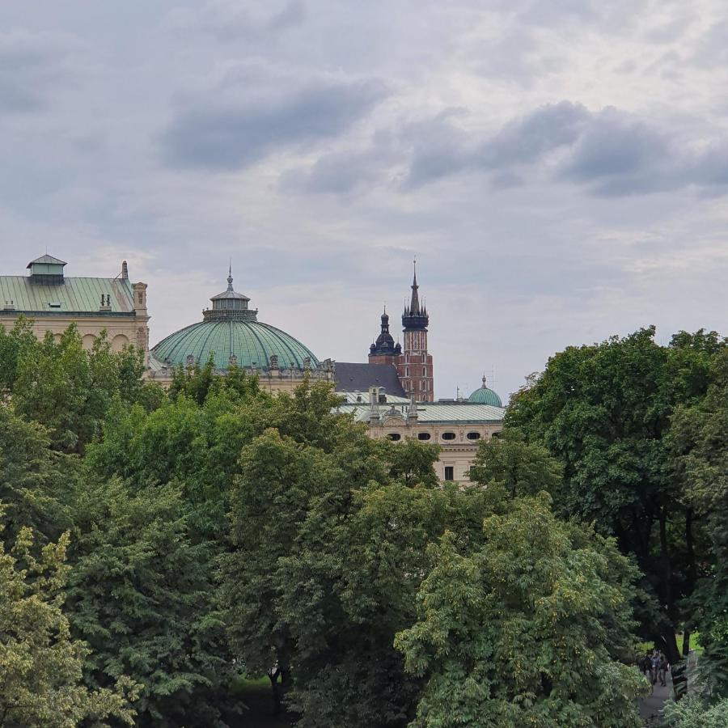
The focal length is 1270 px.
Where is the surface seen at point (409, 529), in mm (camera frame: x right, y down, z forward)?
(1447, 5238, 40062)

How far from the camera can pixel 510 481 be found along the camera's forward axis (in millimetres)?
45969

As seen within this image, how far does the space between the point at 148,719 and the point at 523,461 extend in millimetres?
16137

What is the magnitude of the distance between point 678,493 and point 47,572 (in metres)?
23.4

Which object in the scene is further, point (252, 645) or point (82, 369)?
point (82, 369)

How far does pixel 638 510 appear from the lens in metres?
49.4

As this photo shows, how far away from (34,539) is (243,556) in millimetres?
7453

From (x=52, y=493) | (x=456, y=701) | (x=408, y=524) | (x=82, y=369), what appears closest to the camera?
(x=456, y=701)

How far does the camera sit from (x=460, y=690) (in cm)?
3425

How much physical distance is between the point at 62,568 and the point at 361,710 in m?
10.6

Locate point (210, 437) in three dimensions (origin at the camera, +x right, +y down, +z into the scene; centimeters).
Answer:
(-664, 317, 5481)

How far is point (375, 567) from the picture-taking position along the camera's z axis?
39.9 meters

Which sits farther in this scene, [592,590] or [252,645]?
[252,645]

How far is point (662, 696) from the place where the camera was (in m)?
51.1

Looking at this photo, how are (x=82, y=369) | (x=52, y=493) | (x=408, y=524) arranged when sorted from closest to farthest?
(x=408, y=524)
(x=52, y=493)
(x=82, y=369)

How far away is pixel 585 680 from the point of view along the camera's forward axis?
34.4 metres

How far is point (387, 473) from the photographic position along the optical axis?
149 ft

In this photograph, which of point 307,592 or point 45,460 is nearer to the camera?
point 307,592

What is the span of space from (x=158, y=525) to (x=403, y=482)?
920 cm

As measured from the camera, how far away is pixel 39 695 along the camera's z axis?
1281 inches

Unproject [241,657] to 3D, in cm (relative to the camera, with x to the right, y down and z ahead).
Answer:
(-435, 1041, 4494)

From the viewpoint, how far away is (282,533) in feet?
144

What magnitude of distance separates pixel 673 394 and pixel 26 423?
1002 inches
